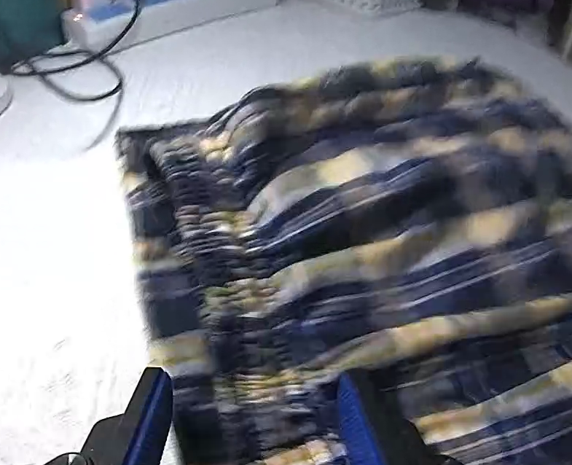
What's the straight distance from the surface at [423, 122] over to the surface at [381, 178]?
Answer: 2.1 inches
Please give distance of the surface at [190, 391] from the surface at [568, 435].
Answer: 4.8 inches
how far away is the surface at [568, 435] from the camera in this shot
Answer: 4.3 inches
